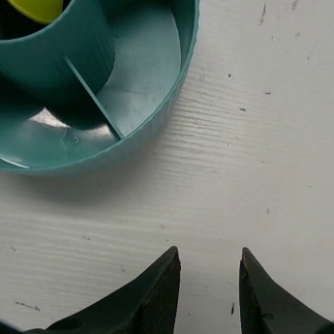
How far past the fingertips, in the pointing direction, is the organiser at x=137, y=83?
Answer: ~12.4 centimetres
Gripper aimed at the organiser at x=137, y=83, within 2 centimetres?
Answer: no
